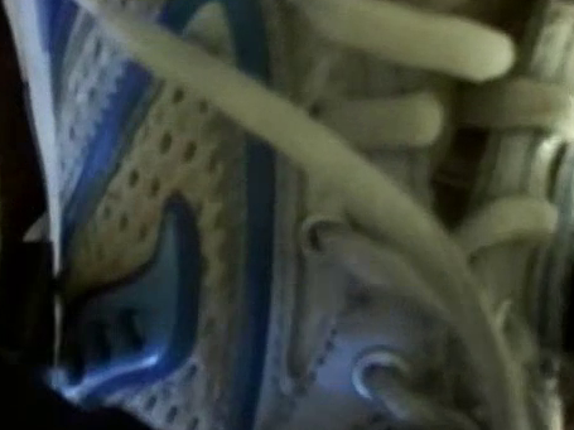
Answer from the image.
Prompt: Kindly provide the distance between the spot at (510, 107) and the spot at (556, 87). Give it in millimetres.
Response: 6 millimetres

Prompt: Kindly provide the distance between the spot at (448, 40) and the spot at (538, 100).
a) 14 millimetres b) 24 millimetres
Response: a

Prompt: Kindly provide the distance between the spot at (0, 348) and the spot at (401, 223).
a) 174 millimetres b) 54 millimetres c) 118 millimetres d) 80 millimetres
Response: b

Prompt: Compute the depth of the spot at (538, 100) in camera coordinates.
a) 77 millimetres b) 119 millimetres c) 184 millimetres
Response: b

Prompt: Is the spot at (448, 40) farther from the camera than the spot at (0, 63), or is it the other way around?
a) the spot at (0, 63) b) the spot at (448, 40)
Response: a

Prompt: Find the depth of the spot at (0, 348).
a) 528 millimetres b) 1115 millimetres c) 118 millimetres d) 250 millimetres
Response: c

